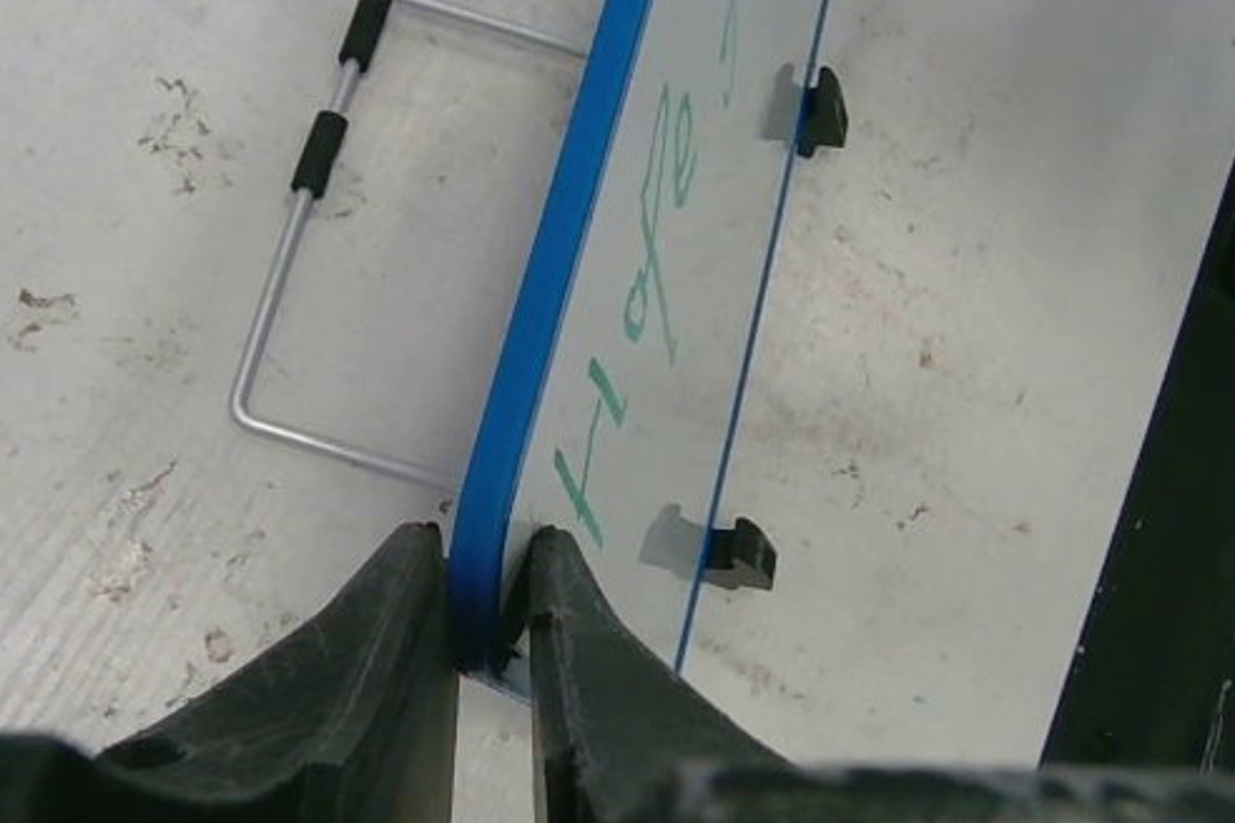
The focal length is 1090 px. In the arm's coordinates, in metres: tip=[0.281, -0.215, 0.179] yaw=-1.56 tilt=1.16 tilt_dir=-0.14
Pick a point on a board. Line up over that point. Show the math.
Board: at (598, 457)
Going straight down, the gripper lands at: (323, 627)
Gap right in the picture ≈ 0.018 m
Gap up in the picture ≈ 0.015 m
Picture right, in the arm's axes = (cos(yaw), sin(yaw)) = (cos(-1.56), sin(-1.56)) = (0.011, -1.000)
Picture up, in the arm's axes = (-sin(yaw), cos(yaw)) = (1.000, 0.011)
Move = gap right × picture right + gap up × picture up = 0.018 × (0.011, -1.000) + 0.015 × (1.000, 0.011) = (0.015, -0.018) m
Goal = tip + move = (0.281, -0.215) + (0.015, -0.018) = (0.296, -0.233) m
Length of the move = √(0.015² + (-0.018)²) = 0.023 m
Lined up already (within 0.02 m)? 0.023 ≥ 0.02, so no
